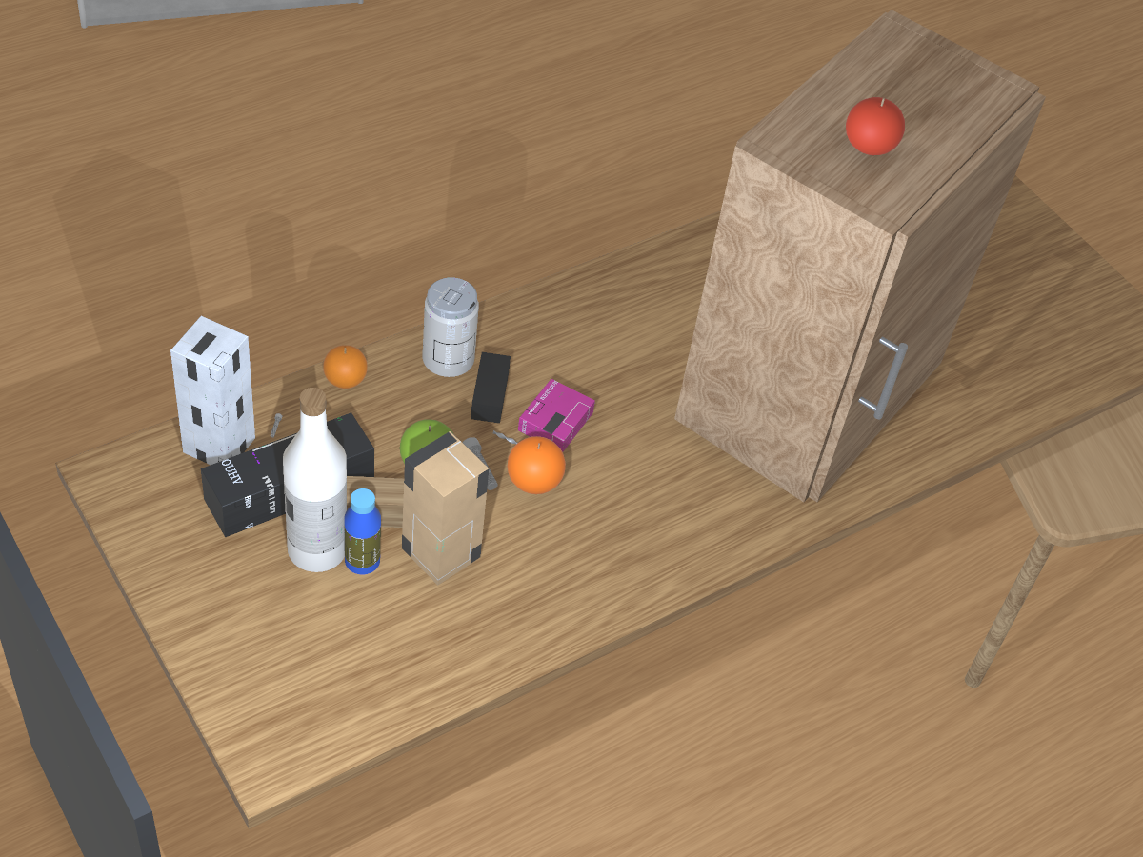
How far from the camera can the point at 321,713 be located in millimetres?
2084

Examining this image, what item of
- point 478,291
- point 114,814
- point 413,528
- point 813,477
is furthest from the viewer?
point 478,291

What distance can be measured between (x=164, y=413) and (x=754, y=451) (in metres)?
1.31

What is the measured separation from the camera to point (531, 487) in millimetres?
2284

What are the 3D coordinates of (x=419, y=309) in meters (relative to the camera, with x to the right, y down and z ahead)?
(-0.300, -0.234, 3.425)

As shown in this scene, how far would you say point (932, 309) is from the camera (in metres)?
2.29

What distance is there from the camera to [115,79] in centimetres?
376.8

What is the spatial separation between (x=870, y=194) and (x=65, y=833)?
1578 millimetres

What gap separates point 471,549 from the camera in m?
2.22

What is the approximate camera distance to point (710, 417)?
2.38 metres

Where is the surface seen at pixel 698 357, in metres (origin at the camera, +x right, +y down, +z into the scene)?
(0.170, -0.095, 2.317)

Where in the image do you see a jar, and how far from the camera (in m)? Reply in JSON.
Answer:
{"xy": [450, 327], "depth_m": 2.353}

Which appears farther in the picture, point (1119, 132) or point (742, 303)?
point (1119, 132)

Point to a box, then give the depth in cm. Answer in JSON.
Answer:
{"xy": [213, 391], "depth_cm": 217.5}

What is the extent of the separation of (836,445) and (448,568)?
530 millimetres

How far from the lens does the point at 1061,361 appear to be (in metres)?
2.57

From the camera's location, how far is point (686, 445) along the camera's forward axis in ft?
7.88

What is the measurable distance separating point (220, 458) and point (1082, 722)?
157.2 cm

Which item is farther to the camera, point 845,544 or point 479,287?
point 479,287
